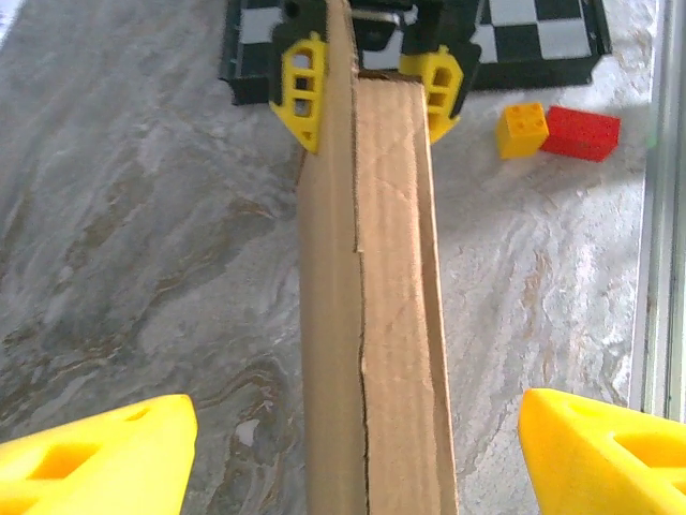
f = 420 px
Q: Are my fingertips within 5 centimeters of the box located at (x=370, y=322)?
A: No
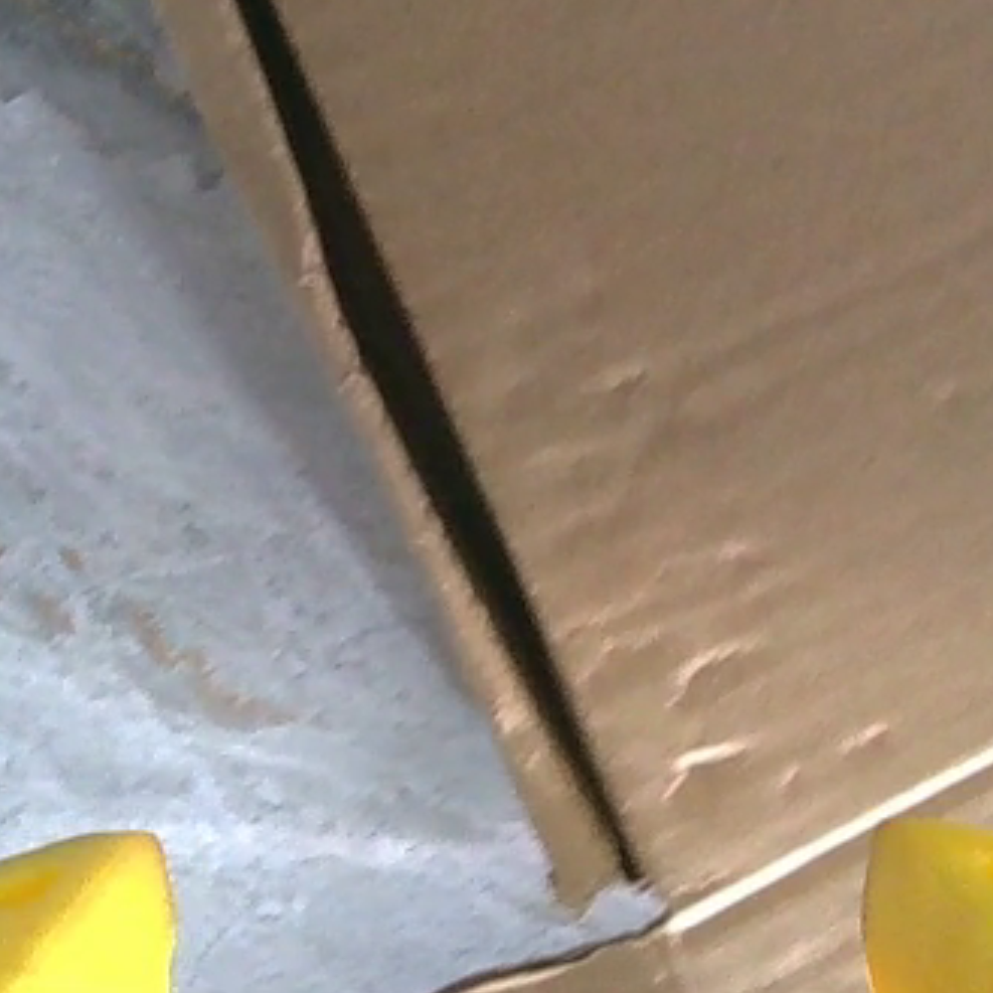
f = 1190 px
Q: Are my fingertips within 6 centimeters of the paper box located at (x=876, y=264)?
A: No
